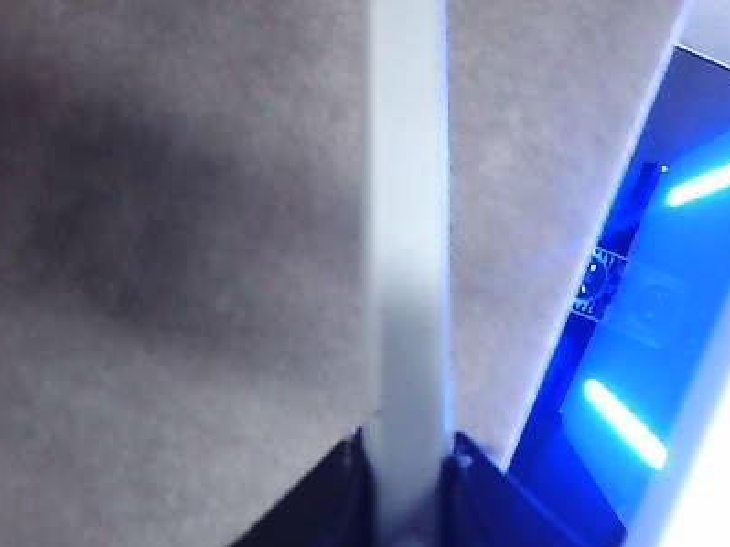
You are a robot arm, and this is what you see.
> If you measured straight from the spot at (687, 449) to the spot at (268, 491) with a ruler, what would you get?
approximately 122 mm
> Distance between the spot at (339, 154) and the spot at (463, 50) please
approximately 44 mm
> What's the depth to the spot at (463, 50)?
approximately 227 mm
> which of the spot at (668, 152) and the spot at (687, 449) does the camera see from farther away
the spot at (668, 152)
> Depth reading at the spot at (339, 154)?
approximately 228 mm
